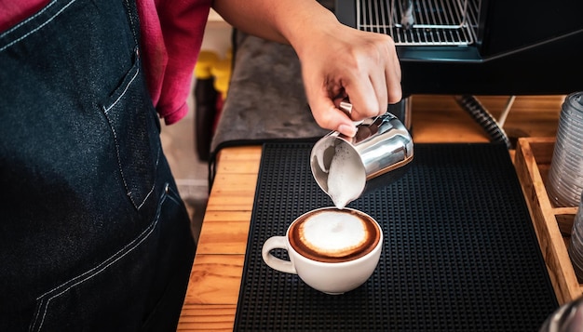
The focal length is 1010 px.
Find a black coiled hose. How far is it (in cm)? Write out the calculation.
Pixel: (483, 119)
Edges: (461, 96), (511, 147)
Span in the image = sqrt((511 - 461)**2 + (147 - 96)**2) = 71 px
Real span ~ 9.3 cm
Distance = focal length * real span / span in the image = 1010 * 9.3 / 71 = 132.3 cm
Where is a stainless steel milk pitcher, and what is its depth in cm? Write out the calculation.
Pixel: (365, 152)
Edges: (311, 168), (412, 139)
Span in the image = sqrt((412 - 311)**2 + (168 - 139)**2) = 105 px
Real span ~ 10.6 cm
Distance = focal length * real span / span in the image = 1010 * 10.6 / 105 = 102.0 cm
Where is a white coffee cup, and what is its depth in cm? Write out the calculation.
Pixel: (329, 248)
Edges: (262, 254), (382, 245)
Span in the image = sqrt((382 - 262)**2 + (254 - 245)**2) = 120 px
Real span ~ 11.9 cm
Distance = focal length * real span / span in the image = 1010 * 11.9 / 120 = 100.2 cm
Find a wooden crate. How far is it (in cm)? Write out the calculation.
Pixel: (548, 214)
Edges: (527, 138), (568, 301)
Span in the image = sqrt((568 - 527)**2 + (301 - 138)**2) = 168 px
Real span ~ 18.2 cm
Distance = focal length * real span / span in the image = 1010 * 18.2 / 168 = 109.4 cm
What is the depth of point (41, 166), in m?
0.968
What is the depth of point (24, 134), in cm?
95.0
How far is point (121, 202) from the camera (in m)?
1.082
